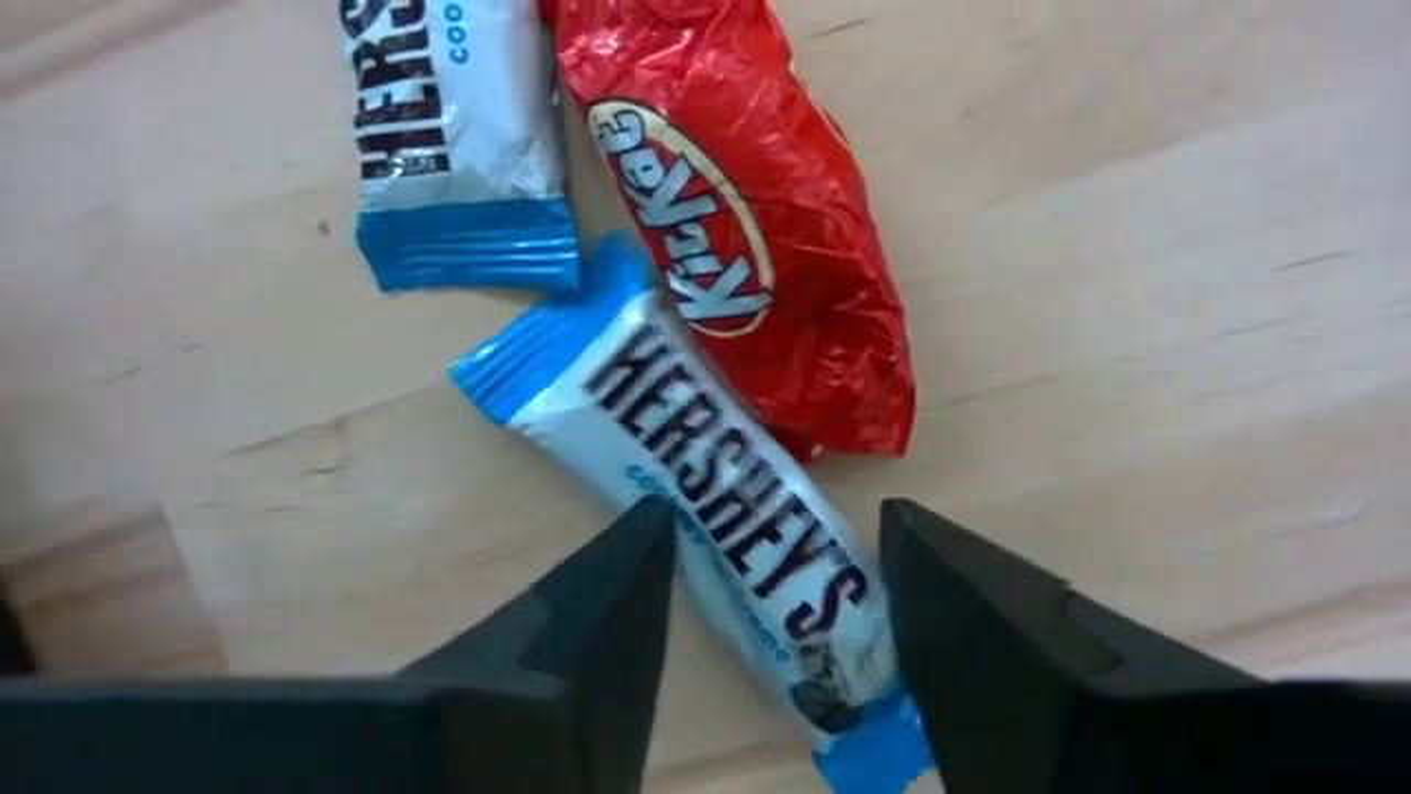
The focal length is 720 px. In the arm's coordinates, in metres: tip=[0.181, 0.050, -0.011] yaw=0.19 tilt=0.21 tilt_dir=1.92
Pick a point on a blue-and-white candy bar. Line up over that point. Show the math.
Blue-and-white candy bar: at (706, 473)
Where the gripper would land: (777, 528)
Gap right in the picture ≈ -0.011 m
Gap up in the picture ≈ 0.010 m
Picture right, in the arm's axes = (cos(yaw), sin(yaw)) = (cos(0.19), sin(0.19)) = (0.982, 0.189)
Picture up, in the arm's axes = (-sin(yaw), cos(yaw)) = (-0.189, 0.982)
Move = gap right × picture right + gap up × picture up = -0.011 × (0.982, 0.189) + 0.010 × (-0.189, 0.982) = (-0.013, 0.008) m
Target = tip + move = (0.181, 0.050) + (-0.013, 0.008) = (0.168, 0.058) m
Length of the move = √((-0.013)² + 0.008²) = 0.015 m
Lined up already (within 0.02 m)? 0.015 < 0.02, so yes
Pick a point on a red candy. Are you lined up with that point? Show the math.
Red candy: at (739, 221)
Where the gripper would land: (777, 528)
Gap right in the picture ≈ -0.007 m
Gap up in the picture ≈ 0.045 m
Picture right, in the arm's axes = (cos(yaw), sin(yaw)) = (cos(0.19), sin(0.19)) = (0.982, 0.189)
Picture up, in the arm's axes = (-sin(yaw), cos(yaw)) = (-0.189, 0.982)
Move = gap right × picture right + gap up × picture up = -0.007 × (0.982, 0.189) + 0.045 × (-0.189, 0.982) = (-0.015, 0.043) m
Target = tip + move = (0.181, 0.050) + (-0.015, 0.043) = (0.166, 0.093) m
Length of the move = √((-0.015)² + 0.043²) = 0.046 m
Lined up (within 0.02 m)? 0.046 ≥ 0.02, so no
